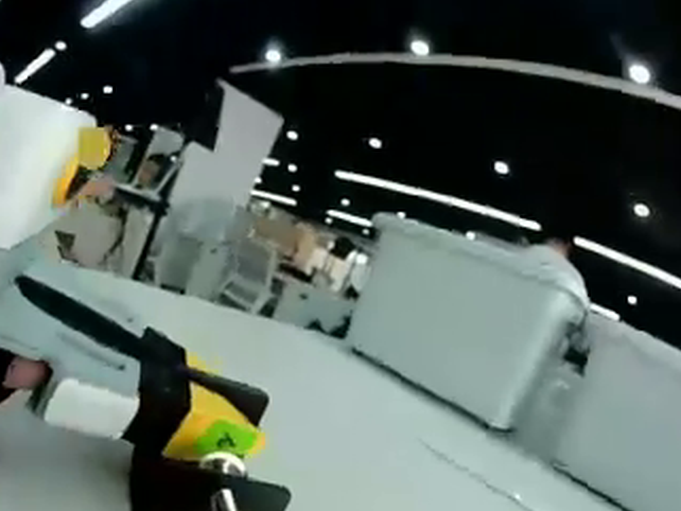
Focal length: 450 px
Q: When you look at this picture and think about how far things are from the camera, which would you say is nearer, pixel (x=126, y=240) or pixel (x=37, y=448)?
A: pixel (x=37, y=448)
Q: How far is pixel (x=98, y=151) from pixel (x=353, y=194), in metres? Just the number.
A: 5.18
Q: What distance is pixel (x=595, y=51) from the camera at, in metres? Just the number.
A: 2.45
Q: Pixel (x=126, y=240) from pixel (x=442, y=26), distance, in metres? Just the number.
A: 2.66
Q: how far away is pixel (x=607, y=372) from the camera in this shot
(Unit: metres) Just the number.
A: 0.59
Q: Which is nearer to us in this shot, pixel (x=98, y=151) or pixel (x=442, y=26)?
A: pixel (x=98, y=151)
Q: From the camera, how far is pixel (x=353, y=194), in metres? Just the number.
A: 5.26
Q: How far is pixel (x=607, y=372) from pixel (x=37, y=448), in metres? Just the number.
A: 0.71
